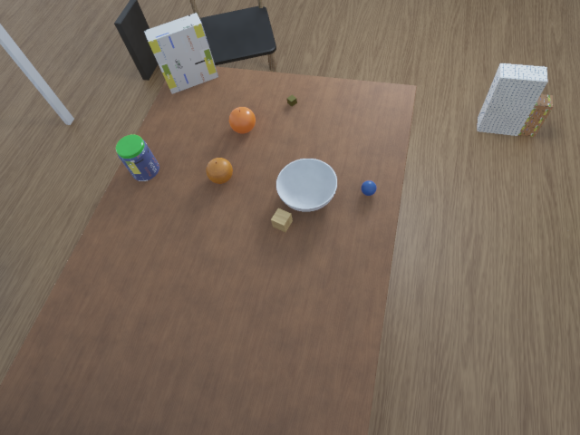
**Now determine: the block located at (282, 219) or the box located at (182, 53), which is farther from the camera?**
The box

**dist the block located at (282, 219) to the jar located at (137, 158)? Roughly is fine.**
0.5m

**Where along the depth axis is the jar located at (137, 158), counting from the camera? Roughly is fine.**
1.2m

**Which is the more faraway one, the bowl located at (306, 184) or the spot at (499, 146)?**
The spot at (499, 146)

**how far away is the spot at (103, 179) from the camera in this shot
Roughly is fine.**
2.5m

**Could you estimate how far the spot at (224, 52) is from the camera? Roughly is fine.**
2.3m

**Give me the depth of the spot at (295, 164). Roughly is fine.**
1.2m

**What distance separates the spot at (338, 423) from the camera? Roughly is fine.**
0.9m

